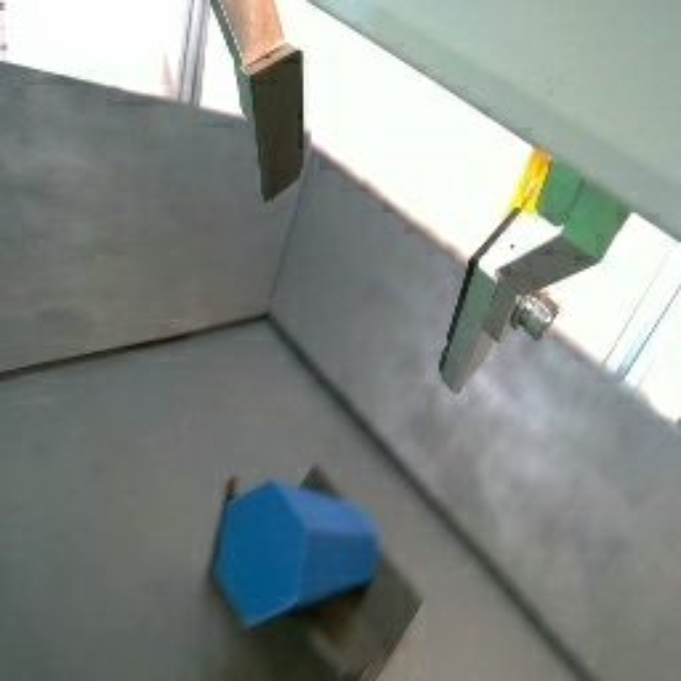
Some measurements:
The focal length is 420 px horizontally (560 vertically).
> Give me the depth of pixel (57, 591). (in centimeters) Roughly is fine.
26 centimeters.
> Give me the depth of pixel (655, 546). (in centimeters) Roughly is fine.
38 centimeters.
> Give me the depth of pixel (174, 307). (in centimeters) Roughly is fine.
46 centimeters.
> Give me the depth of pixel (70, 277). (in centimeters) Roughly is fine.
39 centimeters.
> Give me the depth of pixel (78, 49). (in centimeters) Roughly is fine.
84 centimeters.
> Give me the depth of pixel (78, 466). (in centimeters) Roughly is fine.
32 centimeters.
